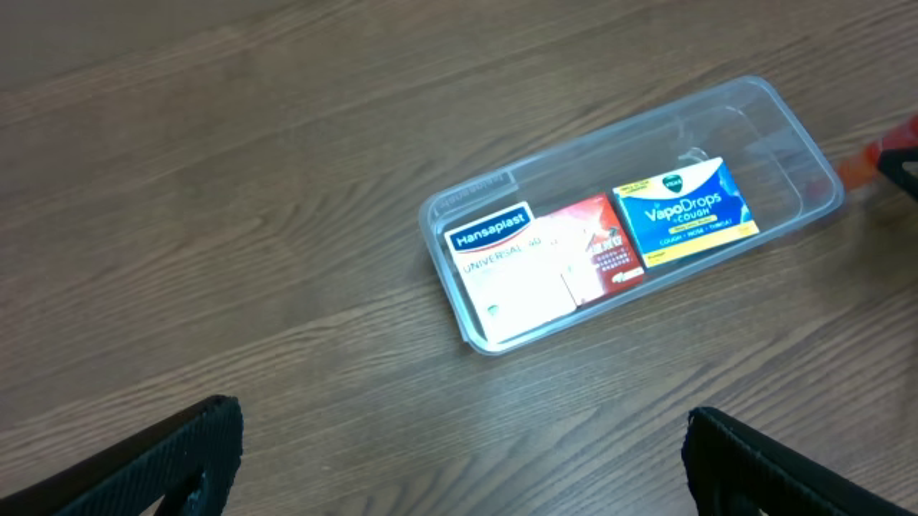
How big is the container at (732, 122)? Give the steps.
Real size ≈ 31.9 cm
Opposite edges: (443, 284), (810, 136)
Size in pixels = √((810 - 443)² + (284 - 136)²) = 396 px
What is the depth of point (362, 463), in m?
0.401
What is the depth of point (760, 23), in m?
0.529
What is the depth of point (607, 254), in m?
0.414
